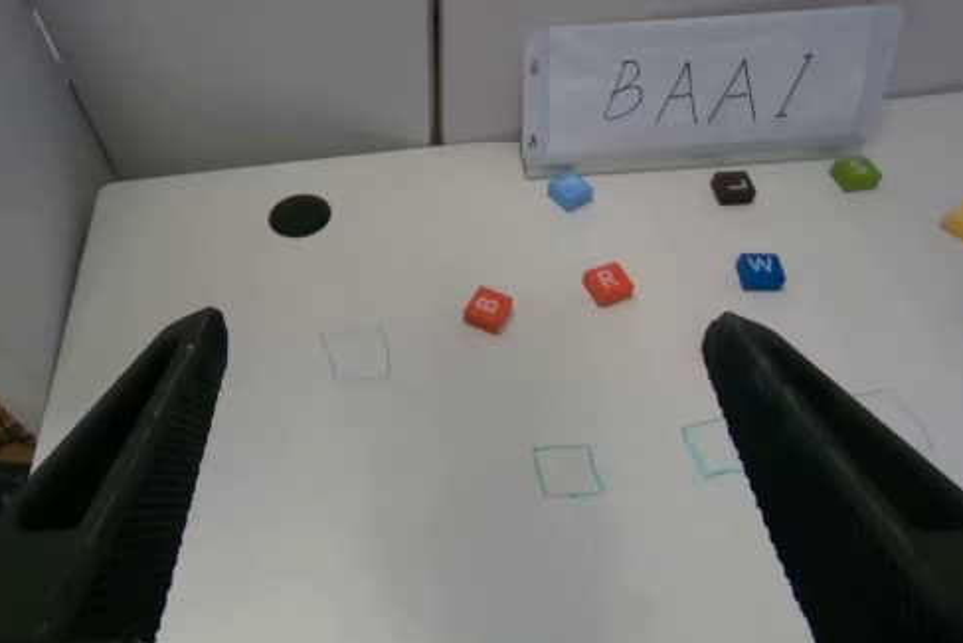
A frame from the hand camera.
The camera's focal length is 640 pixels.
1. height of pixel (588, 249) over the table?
0.0 cm.
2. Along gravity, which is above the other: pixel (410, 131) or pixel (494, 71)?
Pixel (494, 71).
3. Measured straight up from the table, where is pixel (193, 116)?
5.0 cm.
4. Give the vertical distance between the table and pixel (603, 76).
7.7 cm.
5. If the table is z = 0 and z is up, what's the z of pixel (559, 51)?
9.7 cm.
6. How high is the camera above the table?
41.1 cm.
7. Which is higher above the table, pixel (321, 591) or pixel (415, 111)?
Pixel (415, 111).
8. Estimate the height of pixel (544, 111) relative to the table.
5.3 cm.
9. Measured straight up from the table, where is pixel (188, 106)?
6.1 cm.
